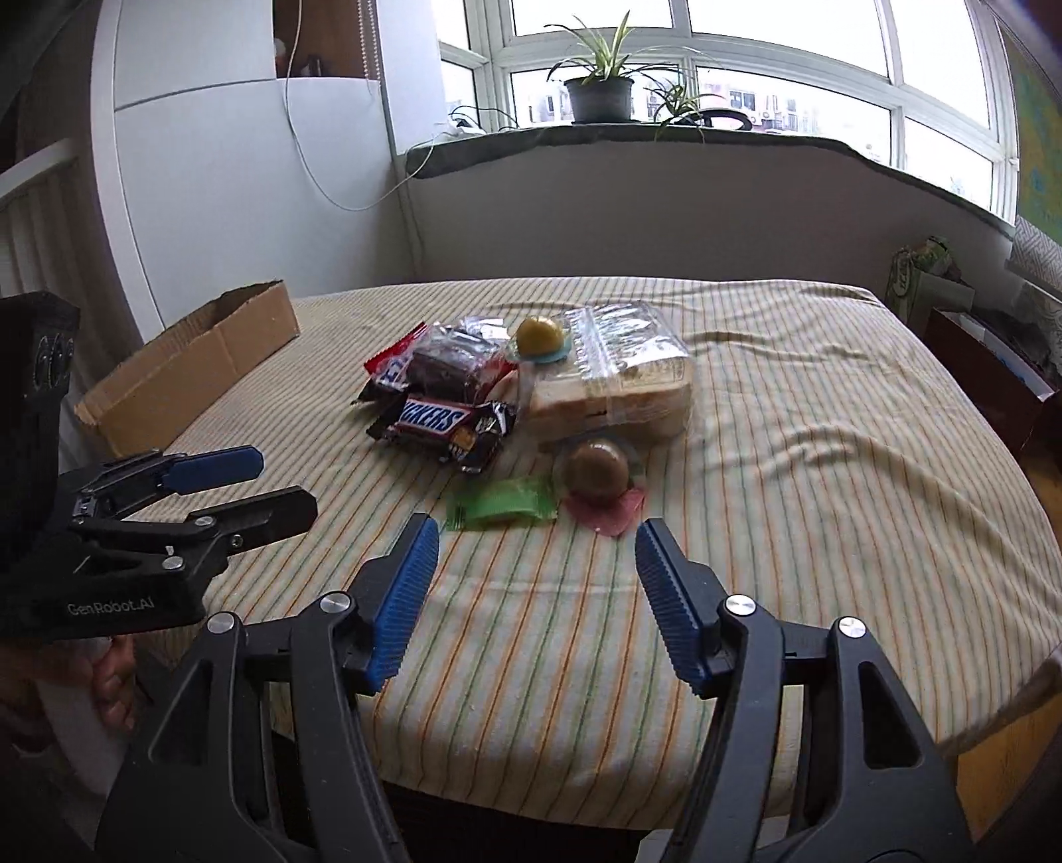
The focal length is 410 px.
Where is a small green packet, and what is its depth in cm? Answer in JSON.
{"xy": [525, 498], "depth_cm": 17.1}
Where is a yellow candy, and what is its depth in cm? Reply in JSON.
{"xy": [539, 336], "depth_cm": 20.7}
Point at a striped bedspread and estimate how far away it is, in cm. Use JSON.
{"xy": [835, 474], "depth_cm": 15.8}
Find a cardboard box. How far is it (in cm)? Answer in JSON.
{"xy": [197, 358], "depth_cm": 26.1}
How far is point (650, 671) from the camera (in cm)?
10.9
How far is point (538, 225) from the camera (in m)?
0.752
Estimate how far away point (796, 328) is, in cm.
28.0
